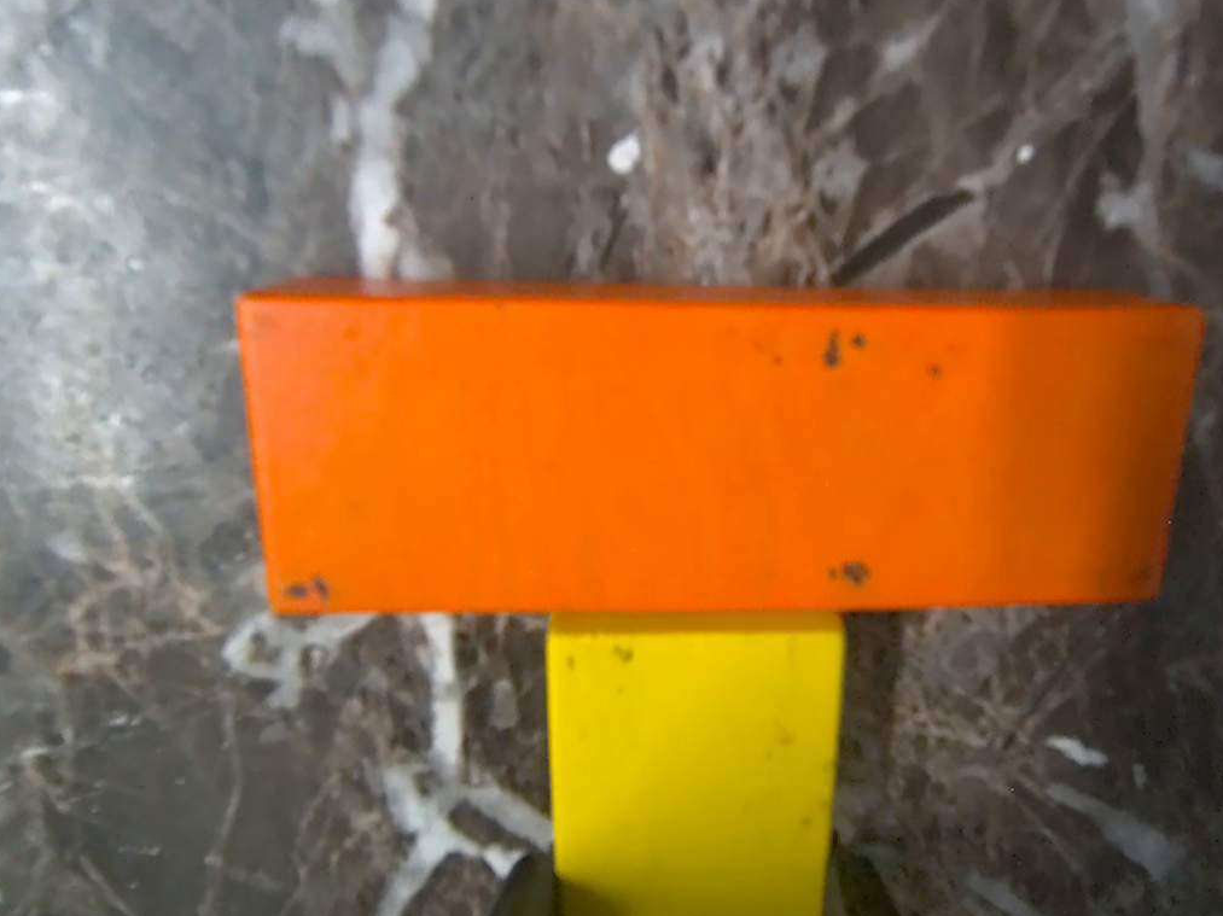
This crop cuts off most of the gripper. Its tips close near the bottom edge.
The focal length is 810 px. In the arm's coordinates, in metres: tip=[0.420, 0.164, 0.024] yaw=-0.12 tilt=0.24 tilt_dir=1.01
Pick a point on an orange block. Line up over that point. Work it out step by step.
Orange block: at (722, 450)
Going straight down, the gripper lands at: (680, 892)
Offset right in the image ≈ 0.003 m
Offset up in the image ≈ 0.053 m
Image right, in the arm's axes = (cos(yaw), sin(yaw)) = (cos(-0.12), sin(-0.12)) = (0.993, -0.120)
Image up, in the arm's axes = (-sin(yaw), cos(yaw)) = (0.120, 0.993)
Move = offset right × image right + offset up × image up = 0.003 × (0.993, -0.120) + 0.053 × (0.120, 0.993) = (0.009, 0.052) m
Goal = tip + move = (0.420, 0.164) + (0.009, 0.052) = (0.429, 0.216) m
Distance to move = √(0.009² + 0.052²) = 0.053 m
Already lined up (within 0.02 m)? 0.053 ≥ 0.02, so no
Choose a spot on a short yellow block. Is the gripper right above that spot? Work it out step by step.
Short yellow block: at (696, 751)
Going straight down, the gripper lands at: (680, 892)
Offset right in the image ≈ 0.000 m
Offset up in the image ≈ 0.023 m
Image right, in the arm's axes = (cos(yaw), sin(yaw)) = (cos(-0.12), sin(-0.12)) = (0.993, -0.120)
Image up, in the arm's axes = (-sin(yaw), cos(yaw)) = (0.120, 0.993)
Move = offset right × image right + offset up × image up = 0.000 × (0.993, -0.120) + 0.023 × (0.120, 0.993) = (0.003, 0.023) m
Goal = tip + move = (0.420, 0.164) + (0.003, 0.023) = (0.423, 0.187) m
Distance to move = √(0.003² + 0.023²) = 0.023 m
Lined up (within 0.02 m)? 0.023 ≥ 0.02, so no
